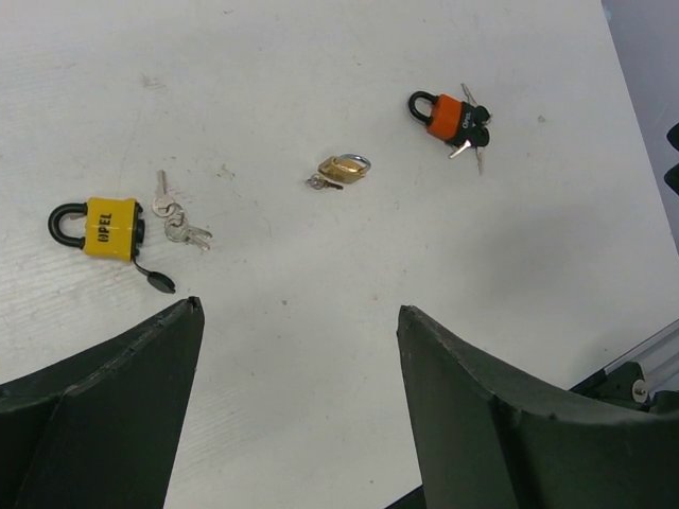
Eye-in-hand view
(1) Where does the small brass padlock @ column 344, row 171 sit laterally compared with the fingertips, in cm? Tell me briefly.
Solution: Close to 3.0 cm right.
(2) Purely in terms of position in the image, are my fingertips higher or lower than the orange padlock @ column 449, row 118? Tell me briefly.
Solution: In the image, the fingertips appear lower than the orange padlock @ column 449, row 118.
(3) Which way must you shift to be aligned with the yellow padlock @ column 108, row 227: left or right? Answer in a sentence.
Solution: I'm going with left.
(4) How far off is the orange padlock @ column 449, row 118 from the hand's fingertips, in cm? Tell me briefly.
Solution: Something like 40.2 cm.
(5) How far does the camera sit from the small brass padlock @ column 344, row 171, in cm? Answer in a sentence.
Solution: It's 42.1 cm away.
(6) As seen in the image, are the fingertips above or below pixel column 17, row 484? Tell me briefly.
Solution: The fingertips appear above pixel column 17, row 484 in the image.
